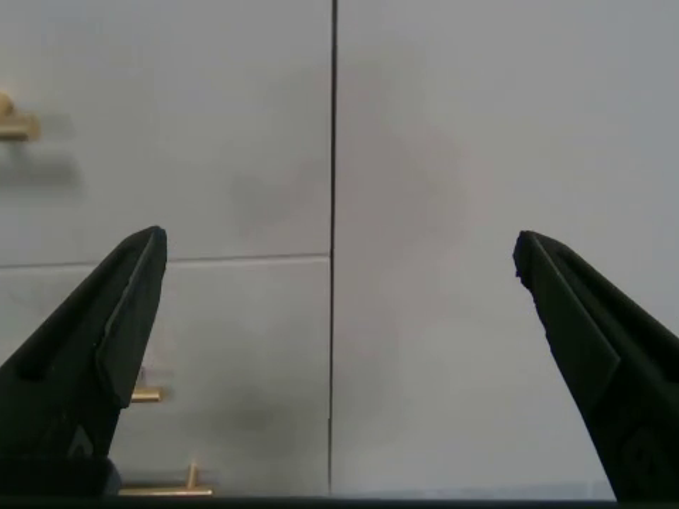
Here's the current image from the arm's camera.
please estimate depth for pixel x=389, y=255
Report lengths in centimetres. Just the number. 34.2
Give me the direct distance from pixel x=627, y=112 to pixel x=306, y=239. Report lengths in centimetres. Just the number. 20.5
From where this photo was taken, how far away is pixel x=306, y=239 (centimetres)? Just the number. 31.8
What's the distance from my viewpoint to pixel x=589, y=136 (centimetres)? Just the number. 28.1
